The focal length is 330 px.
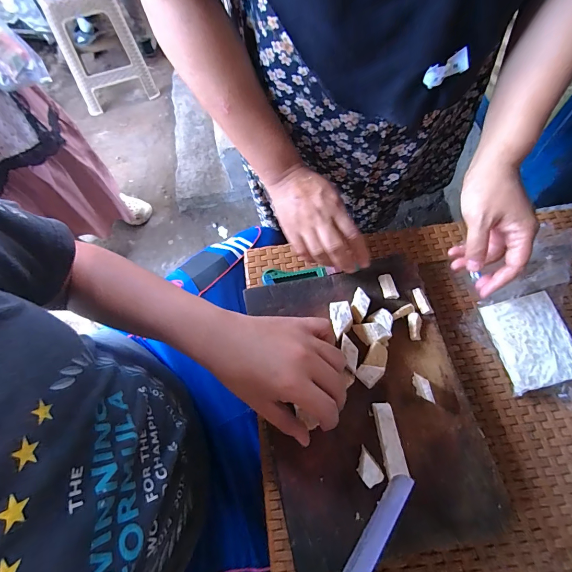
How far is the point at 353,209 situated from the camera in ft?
1.79

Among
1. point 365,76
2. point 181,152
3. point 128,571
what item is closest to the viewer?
point 128,571

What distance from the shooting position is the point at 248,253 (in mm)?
488

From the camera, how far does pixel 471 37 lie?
304 millimetres

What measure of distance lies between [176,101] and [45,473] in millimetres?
1724

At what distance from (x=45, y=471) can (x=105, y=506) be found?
65 millimetres

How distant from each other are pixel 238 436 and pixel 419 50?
0.52 meters

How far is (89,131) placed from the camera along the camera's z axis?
1.53 m

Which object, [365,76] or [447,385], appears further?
[447,385]

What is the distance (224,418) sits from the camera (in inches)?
19.93

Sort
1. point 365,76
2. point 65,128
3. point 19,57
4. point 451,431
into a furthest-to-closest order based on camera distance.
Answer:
point 65,128 → point 19,57 → point 451,431 → point 365,76

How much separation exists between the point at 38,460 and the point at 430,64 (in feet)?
1.48

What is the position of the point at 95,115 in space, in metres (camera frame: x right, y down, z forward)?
(-0.980, -0.877, 1.594)

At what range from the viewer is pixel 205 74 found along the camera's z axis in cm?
33.3

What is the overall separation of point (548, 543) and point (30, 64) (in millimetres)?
1153

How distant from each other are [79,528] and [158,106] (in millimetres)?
1875

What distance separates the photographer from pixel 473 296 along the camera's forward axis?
460 millimetres

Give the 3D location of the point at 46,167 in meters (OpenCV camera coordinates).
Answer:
(-0.664, -0.329, 0.860)

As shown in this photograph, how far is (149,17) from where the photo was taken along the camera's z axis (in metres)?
0.31

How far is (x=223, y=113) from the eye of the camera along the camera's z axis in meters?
0.35

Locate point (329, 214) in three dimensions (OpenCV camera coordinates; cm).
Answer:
(5.0, -8.4, 38.3)

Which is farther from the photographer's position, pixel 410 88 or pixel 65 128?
pixel 65 128

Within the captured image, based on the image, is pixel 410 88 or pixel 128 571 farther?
pixel 410 88
